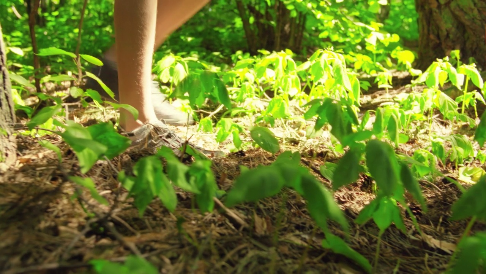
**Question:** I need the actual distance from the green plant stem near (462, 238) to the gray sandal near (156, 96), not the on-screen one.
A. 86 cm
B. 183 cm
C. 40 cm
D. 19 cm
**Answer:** A

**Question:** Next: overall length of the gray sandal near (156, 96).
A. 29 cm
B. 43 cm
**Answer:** A

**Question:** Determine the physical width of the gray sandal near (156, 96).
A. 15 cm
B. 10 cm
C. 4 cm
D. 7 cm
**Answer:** B

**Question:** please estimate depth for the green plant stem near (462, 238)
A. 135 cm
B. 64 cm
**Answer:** B

